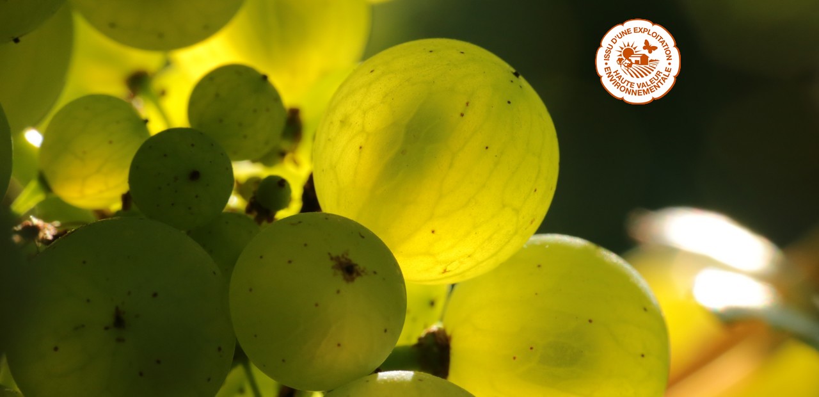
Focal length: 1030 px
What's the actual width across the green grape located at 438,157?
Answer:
about 15 millimetres
